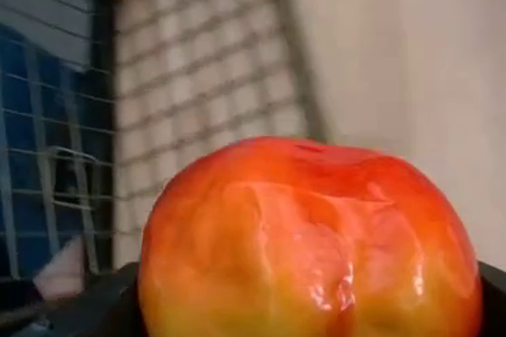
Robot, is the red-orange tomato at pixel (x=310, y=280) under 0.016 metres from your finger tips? no
